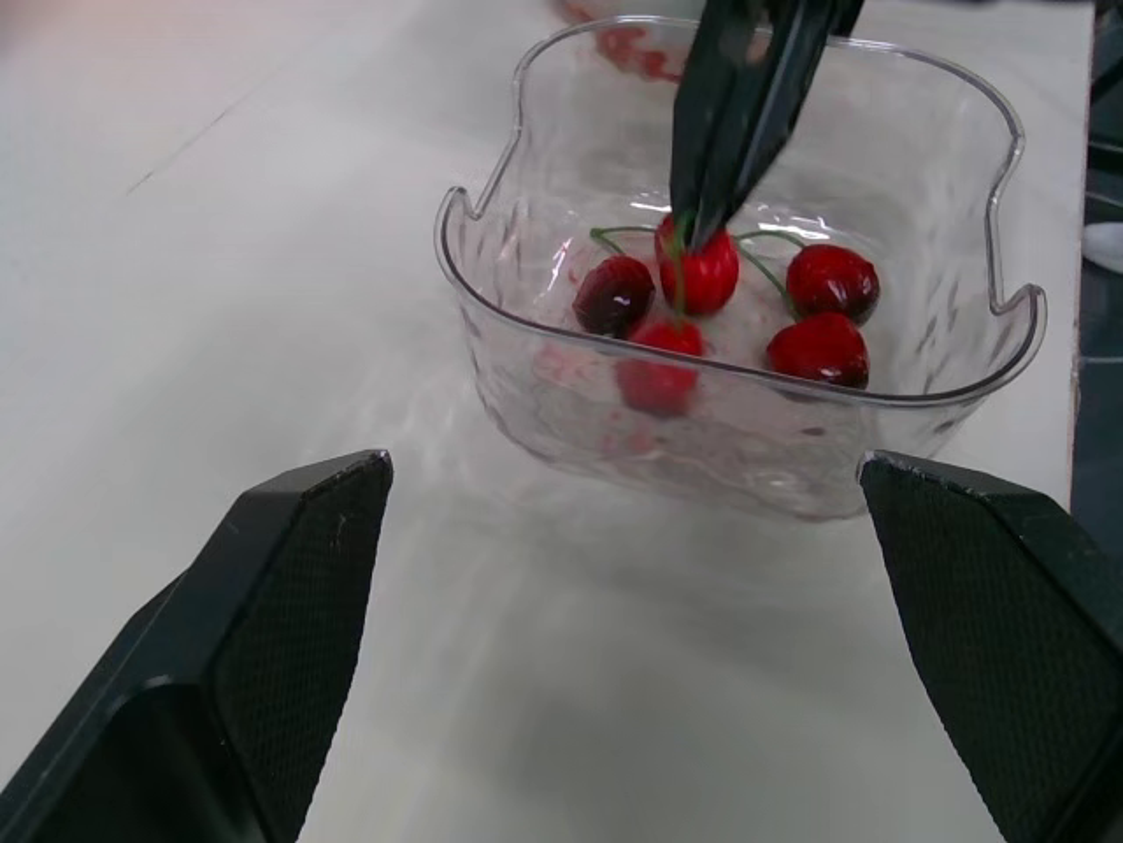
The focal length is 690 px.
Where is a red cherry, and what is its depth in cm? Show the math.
Position in the image: (820, 346)
Opposite edges: (772, 338), (867, 354)
Apparent span = √((867 − 772)² + (354 − 338)²) = 96 px
True span ≈ 3.0 cm
Distance = focal length × true span ÷ apparent span = 690 × 3.0 ÷ 96 = 21.6 cm
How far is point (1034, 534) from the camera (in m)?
0.068
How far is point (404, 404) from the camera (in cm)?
23.2
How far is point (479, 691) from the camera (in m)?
0.178
